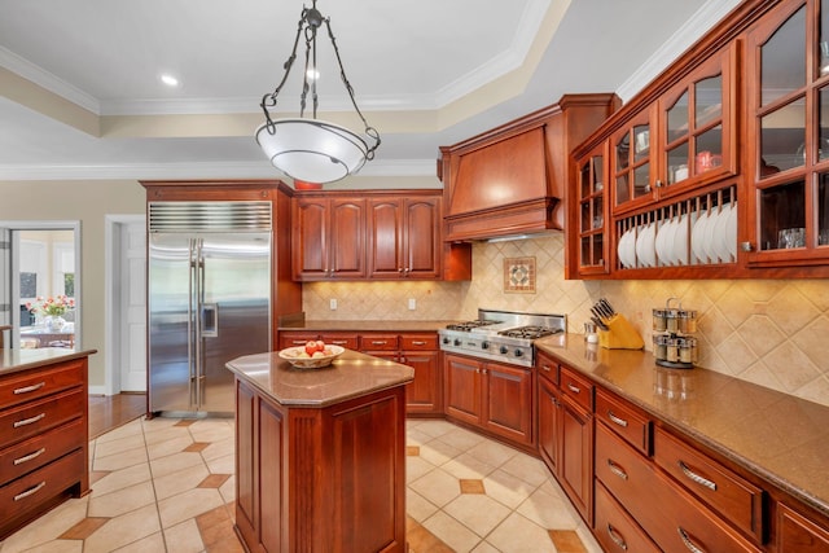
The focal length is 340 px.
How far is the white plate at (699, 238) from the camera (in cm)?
144.8
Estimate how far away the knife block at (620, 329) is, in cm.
226.6
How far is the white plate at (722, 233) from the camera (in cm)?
132.0
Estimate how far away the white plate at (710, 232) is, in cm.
137.9
